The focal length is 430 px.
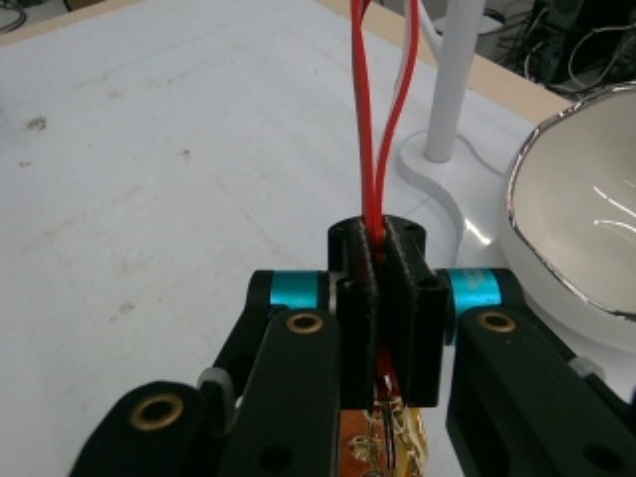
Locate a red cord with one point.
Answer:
(368,150)

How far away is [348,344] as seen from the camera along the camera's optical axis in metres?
0.08

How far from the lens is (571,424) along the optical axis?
0.164ft

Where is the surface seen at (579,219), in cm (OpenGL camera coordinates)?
(16.2, 1.2, -26.2)

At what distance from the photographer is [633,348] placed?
19.4cm

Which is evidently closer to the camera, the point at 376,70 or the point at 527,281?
the point at 527,281

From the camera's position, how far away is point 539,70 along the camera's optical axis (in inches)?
56.42

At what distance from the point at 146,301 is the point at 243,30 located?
34.4 cm

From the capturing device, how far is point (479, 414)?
0.07 meters

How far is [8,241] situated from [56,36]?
314mm

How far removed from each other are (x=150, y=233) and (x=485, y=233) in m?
0.23

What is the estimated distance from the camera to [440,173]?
0.31 meters

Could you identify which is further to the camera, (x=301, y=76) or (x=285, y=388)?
(x=301, y=76)

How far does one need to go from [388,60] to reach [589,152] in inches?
9.45

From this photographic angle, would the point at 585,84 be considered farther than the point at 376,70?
Yes

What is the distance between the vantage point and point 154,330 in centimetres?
25.9

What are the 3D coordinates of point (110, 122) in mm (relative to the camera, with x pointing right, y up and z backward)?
(-187, 105, -391)

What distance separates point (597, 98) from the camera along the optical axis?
22.1 cm
